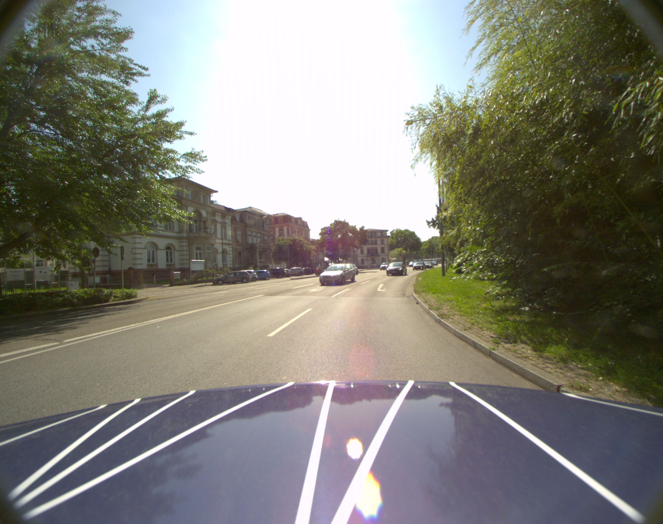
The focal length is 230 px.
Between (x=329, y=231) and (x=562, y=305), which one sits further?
(x=329, y=231)

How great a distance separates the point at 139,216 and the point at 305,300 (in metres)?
9.37

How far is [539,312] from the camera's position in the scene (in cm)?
451

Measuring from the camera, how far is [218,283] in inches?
1031

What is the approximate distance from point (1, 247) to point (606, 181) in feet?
75.0

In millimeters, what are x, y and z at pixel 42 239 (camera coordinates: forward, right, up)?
(10651, -13271, 1151)

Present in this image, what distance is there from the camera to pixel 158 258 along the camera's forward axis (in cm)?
2974

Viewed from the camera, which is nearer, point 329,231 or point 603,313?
point 603,313

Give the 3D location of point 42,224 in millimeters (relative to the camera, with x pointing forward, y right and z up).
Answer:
(10445, -13047, 1789)

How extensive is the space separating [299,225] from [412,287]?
65719 mm

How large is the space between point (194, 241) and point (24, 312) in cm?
2591

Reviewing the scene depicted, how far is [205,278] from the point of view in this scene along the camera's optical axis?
30.0 metres

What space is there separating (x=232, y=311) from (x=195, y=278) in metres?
23.5

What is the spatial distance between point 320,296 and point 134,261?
27322 millimetres

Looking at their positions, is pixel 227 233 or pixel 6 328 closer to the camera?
pixel 6 328

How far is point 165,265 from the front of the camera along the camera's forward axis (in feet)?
100

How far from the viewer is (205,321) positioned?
7.31 metres

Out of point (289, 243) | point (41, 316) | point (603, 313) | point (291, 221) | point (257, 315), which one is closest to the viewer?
point (603, 313)

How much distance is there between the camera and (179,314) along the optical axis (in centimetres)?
877

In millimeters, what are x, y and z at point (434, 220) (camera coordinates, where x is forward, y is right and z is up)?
(21795, 9530, 4122)

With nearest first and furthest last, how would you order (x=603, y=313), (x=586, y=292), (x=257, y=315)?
1. (x=603, y=313)
2. (x=586, y=292)
3. (x=257, y=315)

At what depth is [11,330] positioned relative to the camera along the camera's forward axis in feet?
24.5

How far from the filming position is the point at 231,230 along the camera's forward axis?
43491 millimetres
